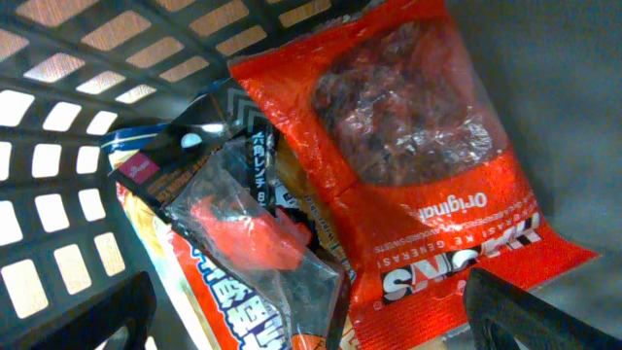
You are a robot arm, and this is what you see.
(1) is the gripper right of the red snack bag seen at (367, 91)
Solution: no
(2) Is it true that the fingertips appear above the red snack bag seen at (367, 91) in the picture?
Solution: No.
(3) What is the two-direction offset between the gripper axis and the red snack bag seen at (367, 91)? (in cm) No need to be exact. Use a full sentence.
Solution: It's 3 cm to the right and 4 cm up in the gripper's frame.
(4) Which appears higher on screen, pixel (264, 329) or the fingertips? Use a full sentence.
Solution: In the frame, the fingertips appear higher than pixel (264, 329).
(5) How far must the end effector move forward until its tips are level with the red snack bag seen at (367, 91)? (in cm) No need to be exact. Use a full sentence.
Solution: The approach depth from the fingertips to the red snack bag seen at (367, 91) is about 7 cm.
